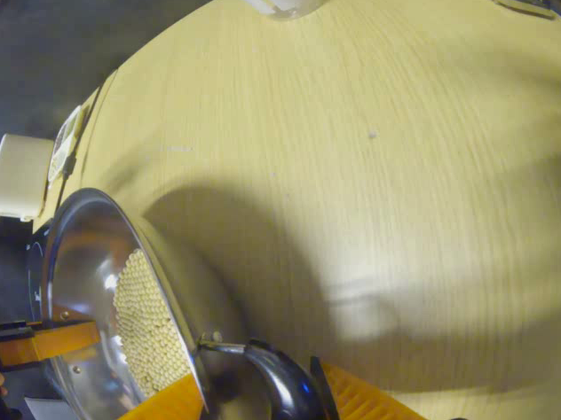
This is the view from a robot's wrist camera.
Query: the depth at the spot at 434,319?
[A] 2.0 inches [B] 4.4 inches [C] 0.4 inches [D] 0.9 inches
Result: B
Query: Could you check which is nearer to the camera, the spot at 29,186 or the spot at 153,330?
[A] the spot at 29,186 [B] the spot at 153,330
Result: B
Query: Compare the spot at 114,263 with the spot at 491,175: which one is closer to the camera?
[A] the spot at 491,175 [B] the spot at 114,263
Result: A
